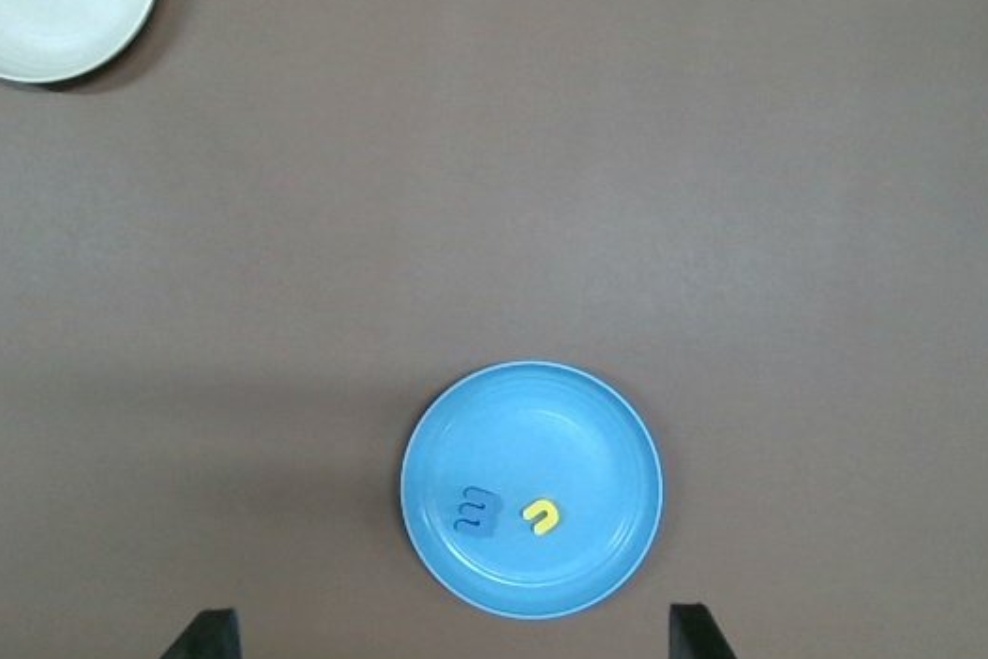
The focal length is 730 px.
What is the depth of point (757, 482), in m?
0.563
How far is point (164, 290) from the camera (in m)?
0.572
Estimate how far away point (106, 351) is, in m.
0.576
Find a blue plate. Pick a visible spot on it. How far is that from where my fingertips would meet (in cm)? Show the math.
Where the fingertips would meet: pixel (456, 616), depth ~ 16.4 cm
Blue plate: pixel (531, 481), depth ~ 56.4 cm
Forward = object depth - fingertip depth = 56.4 - 16.4 = 40.0 cm
Right of the fingertips ~ 3.1 cm
Down from the fingertips ~ 4.0 cm
Total distance = sqrt(forward**2 + right**2 + down**2) = sqrt(40.0**2 + 3.1**2 + 4.0**2) = 40.3 cm
